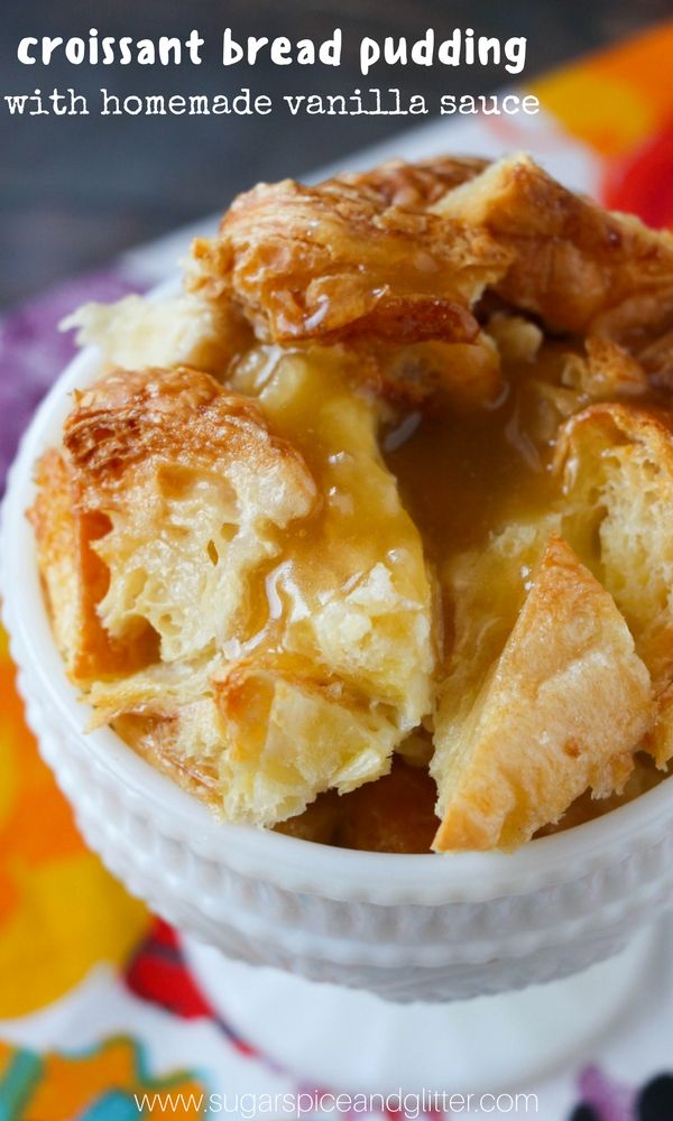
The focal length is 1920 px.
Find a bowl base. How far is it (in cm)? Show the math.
Location: (418, 1029)
Edge pixels: (213, 1006), (610, 1022)
Span in pixels = sqrt((610 - 213)^2 + (1022 - 1006)^2) = 397 px
True span ≈ 6.0 cm
Distance = focal length * true span / span in pixels = 1920 * 6.0 / 397 = 29.0 cm
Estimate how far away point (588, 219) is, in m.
0.255
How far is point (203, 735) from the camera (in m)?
0.236
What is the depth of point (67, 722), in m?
0.249
